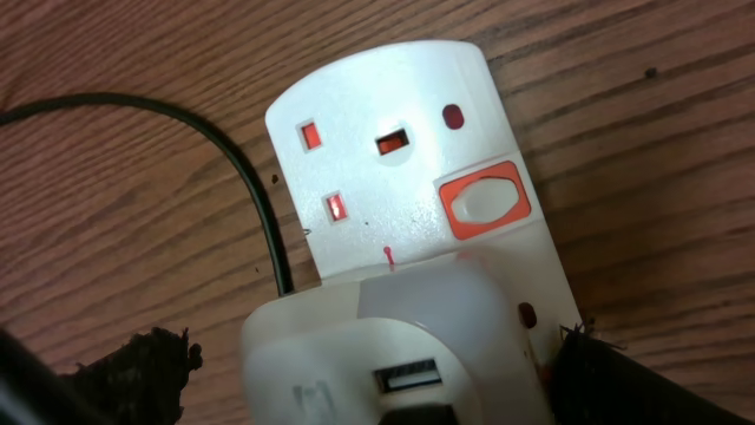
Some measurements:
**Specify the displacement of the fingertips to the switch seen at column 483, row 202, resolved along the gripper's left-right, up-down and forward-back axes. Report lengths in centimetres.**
Right: 2.8 cm, up: 3.2 cm and forward: 2.0 cm

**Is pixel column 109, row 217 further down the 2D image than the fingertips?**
No

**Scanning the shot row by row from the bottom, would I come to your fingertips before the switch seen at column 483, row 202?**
Yes

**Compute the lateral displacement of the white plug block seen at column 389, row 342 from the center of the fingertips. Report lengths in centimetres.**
Right: 0.3 cm

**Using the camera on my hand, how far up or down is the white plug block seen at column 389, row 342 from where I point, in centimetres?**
Up: 1.7 cm

